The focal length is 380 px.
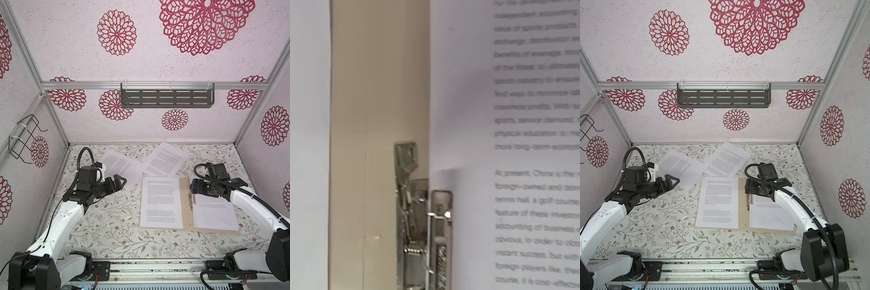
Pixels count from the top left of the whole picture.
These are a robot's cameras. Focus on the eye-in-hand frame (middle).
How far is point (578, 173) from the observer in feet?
0.653

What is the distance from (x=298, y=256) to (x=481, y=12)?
0.168 metres

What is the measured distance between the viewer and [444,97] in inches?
8.17

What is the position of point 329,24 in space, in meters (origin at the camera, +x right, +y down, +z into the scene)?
(-0.065, -0.068, 0.219)

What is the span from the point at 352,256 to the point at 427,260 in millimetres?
51

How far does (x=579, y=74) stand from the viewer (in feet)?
0.659

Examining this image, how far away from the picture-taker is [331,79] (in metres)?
0.218

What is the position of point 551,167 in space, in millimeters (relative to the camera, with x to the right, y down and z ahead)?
(58, 10, 201)

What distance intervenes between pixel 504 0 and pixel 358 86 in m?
0.091

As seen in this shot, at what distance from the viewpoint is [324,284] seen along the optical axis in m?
0.216

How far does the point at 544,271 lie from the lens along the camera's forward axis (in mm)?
200

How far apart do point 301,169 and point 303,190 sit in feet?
0.038

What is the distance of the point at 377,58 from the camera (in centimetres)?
21.4

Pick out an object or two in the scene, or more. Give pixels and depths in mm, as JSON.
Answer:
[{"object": "metal fastener", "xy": [421, 253], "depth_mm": 205}]

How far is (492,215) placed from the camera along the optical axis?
203 millimetres
